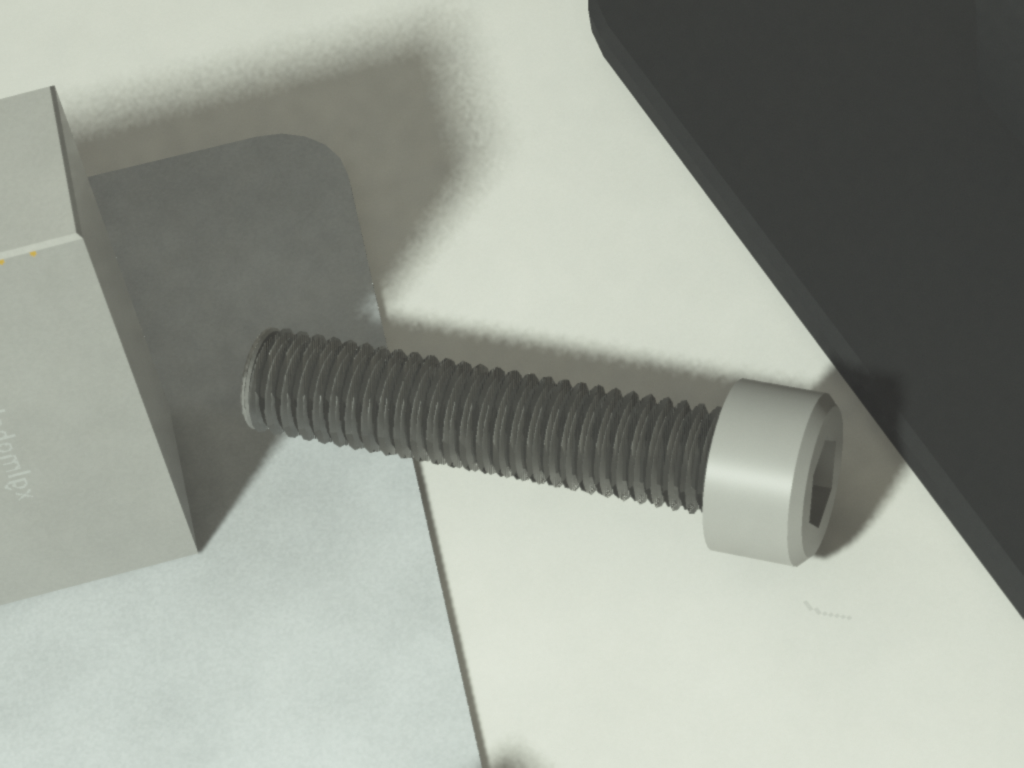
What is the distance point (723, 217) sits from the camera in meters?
0.612

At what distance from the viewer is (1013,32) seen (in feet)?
1.912

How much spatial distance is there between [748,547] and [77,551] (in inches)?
4.80

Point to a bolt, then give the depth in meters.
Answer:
(568, 435), 0.557 meters

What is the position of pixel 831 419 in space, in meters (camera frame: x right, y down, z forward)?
(0.056, 0.006, 0.548)

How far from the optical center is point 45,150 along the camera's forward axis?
522 millimetres

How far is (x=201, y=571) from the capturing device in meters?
0.576

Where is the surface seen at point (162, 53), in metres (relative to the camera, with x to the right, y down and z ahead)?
(-0.074, -0.070, 0.665)

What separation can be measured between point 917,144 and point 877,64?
0.076 ft

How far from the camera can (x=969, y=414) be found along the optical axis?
1.852 feet

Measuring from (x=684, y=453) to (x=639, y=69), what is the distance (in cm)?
11.1

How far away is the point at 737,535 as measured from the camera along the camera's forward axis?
544 mm

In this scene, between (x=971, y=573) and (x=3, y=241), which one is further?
(x=971, y=573)

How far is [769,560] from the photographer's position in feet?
1.802

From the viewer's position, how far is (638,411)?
554mm

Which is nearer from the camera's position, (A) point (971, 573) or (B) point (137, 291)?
(A) point (971, 573)

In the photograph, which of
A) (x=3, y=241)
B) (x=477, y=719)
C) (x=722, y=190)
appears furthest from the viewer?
(x=722, y=190)
